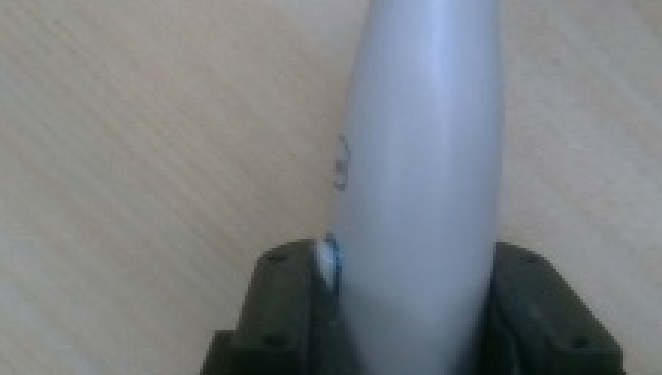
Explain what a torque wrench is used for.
A torque wrench is used to tighten a bolt or nut to a set torque.
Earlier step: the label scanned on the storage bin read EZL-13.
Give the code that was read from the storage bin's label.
The storage bin's label read EZL-13.
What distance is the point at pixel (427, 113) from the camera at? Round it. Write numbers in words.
eight centimetres
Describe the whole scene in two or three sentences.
A smooth, pale grey or whitish object that narrows toward the top rises through the middle of the view, with a small dark marking on its left side. Dark gripper fingers flank its lower part. The background is a plain light brown surface with diagonal wood grain, and the image is somewhat blurry.
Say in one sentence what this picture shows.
A smooth, pale grey, tapered object sits between two dark gripper fingers above a light wood-grain surface.
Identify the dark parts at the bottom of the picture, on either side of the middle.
They are the fingers of a gripper.
